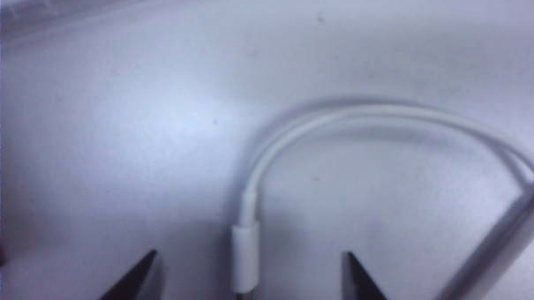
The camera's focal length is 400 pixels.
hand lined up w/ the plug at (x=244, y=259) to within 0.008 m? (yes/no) No
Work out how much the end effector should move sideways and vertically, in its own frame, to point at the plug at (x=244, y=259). Left by 0.004 m and down by 0.020 m
